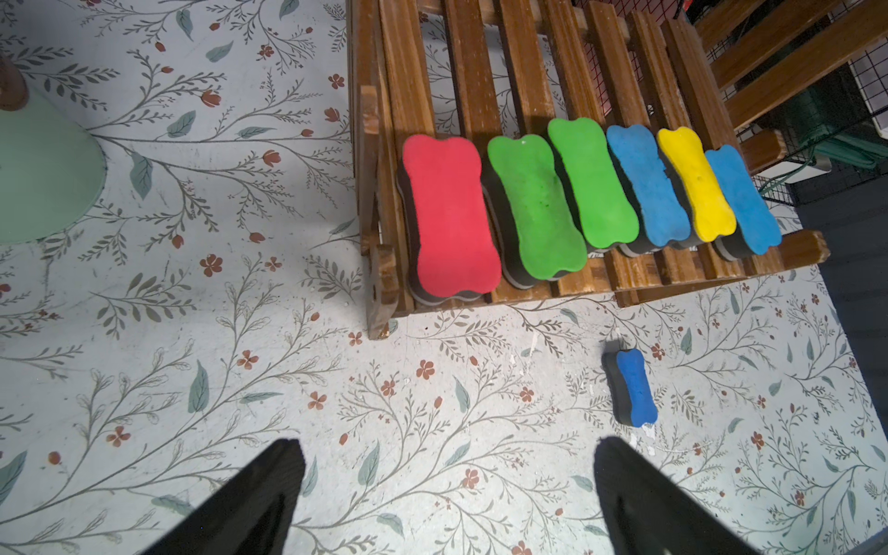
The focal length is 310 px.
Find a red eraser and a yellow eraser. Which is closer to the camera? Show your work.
Red eraser: pixel (458, 261), depth ≈ 12.8 cm
Yellow eraser: pixel (713, 220), depth ≈ 18.2 cm
Comparison: 12.8 < 18.2
Closer to the camera: red eraser
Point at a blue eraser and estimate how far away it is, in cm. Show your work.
Location: (630, 141)
Opposite edges: (626, 127), (672, 240)
Size in the image = √((672 - 626)² + (240 - 127)²) = 122 px
Real size ≈ 6.6 cm
Distance = focal length × real size / size in the image = 310 × 6.6 / 122 = 16.8 cm
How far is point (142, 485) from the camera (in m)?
0.212
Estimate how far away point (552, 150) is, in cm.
16.3
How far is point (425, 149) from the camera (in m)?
0.137
